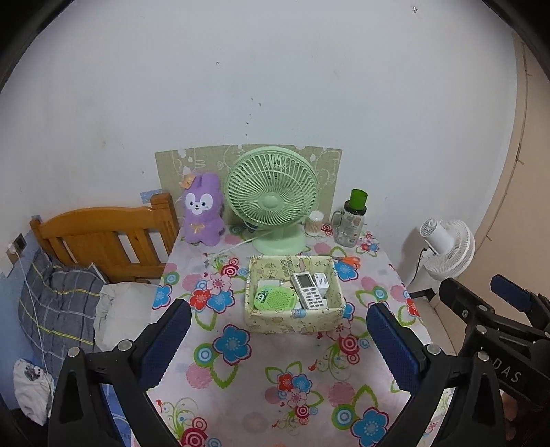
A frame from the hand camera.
the green desk fan width (real) = 8.4 inches
the green perforated gadget at (270, 297) camera range = 18.2 inches
